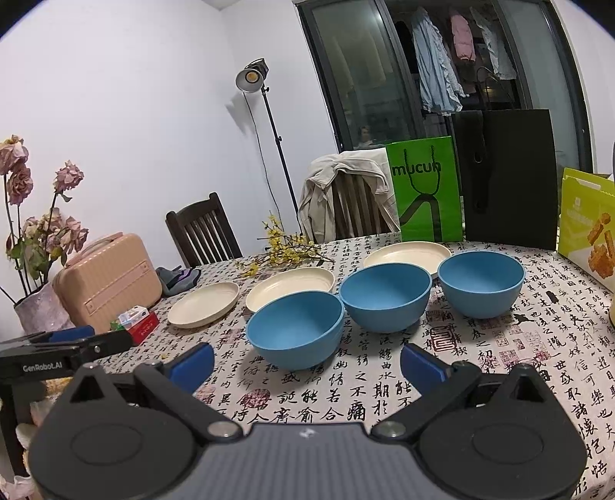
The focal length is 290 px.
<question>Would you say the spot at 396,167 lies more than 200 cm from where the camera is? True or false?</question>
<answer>False.</answer>
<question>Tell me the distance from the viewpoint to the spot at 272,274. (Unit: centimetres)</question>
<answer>Estimated at 82 cm.</answer>
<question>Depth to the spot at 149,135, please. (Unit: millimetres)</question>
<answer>Roughly 1045 mm.</answer>
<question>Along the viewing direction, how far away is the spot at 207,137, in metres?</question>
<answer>I'd say 1.49 m.</answer>
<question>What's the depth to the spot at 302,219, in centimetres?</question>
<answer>156 cm.</answer>
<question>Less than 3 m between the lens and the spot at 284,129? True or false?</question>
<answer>True.</answer>
